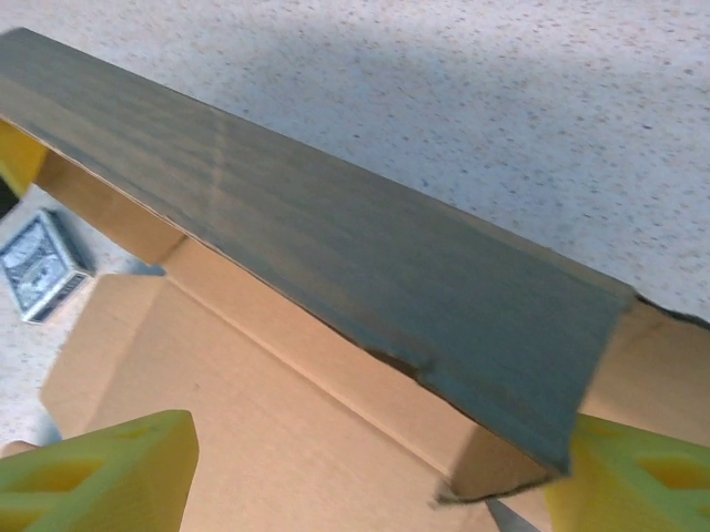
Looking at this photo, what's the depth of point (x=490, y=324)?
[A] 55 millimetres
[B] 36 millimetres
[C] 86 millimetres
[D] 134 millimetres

C

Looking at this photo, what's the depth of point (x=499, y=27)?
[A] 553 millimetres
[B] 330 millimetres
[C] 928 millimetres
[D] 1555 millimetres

B

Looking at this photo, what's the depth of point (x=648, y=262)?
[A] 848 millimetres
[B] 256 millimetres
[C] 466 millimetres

B

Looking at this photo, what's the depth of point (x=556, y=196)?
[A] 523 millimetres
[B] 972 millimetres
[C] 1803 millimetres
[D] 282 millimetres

D

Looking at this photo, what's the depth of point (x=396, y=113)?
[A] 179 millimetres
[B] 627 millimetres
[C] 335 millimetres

C

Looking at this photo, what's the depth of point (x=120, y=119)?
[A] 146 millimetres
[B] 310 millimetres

A

